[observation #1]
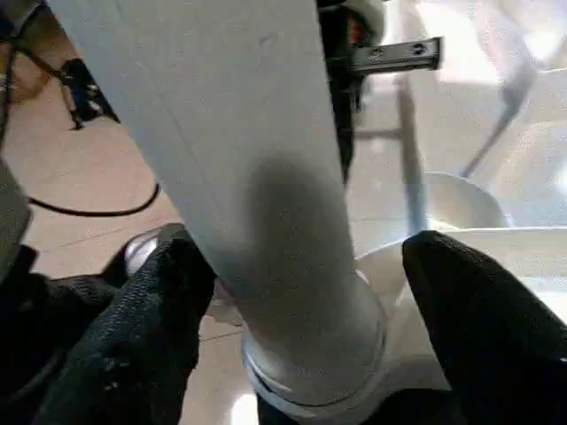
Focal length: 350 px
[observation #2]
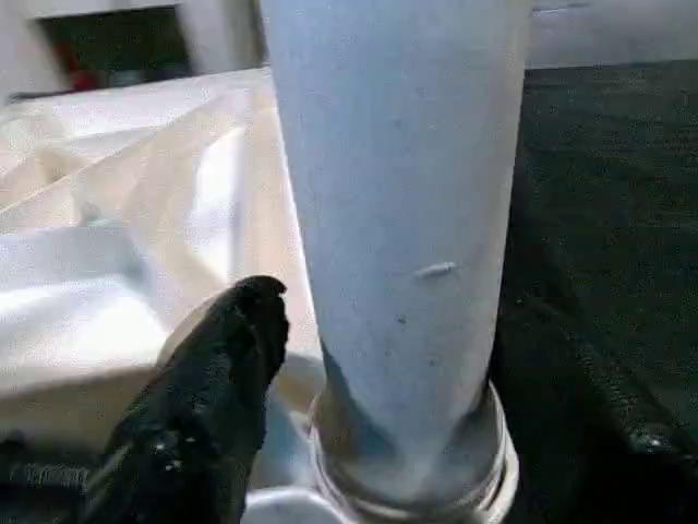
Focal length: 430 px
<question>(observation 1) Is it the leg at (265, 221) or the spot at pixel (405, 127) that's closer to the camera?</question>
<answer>That's the leg at (265, 221).</answer>
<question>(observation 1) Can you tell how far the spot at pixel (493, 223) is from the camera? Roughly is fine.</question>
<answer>Depth: 213 mm.</answer>
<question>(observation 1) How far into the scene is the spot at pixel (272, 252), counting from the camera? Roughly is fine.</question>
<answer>About 77 mm from the camera.</answer>
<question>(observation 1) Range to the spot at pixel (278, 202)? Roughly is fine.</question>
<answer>69 mm or so.</answer>
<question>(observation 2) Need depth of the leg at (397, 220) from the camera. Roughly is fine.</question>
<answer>Roughly 56 mm.</answer>
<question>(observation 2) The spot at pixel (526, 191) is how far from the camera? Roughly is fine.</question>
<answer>It's roughly 355 mm from the lens.</answer>
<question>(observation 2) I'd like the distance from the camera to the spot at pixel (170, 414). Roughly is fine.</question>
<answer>Its depth is about 53 mm.</answer>
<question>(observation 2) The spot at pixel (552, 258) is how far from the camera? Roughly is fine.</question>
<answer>That's 284 mm.</answer>
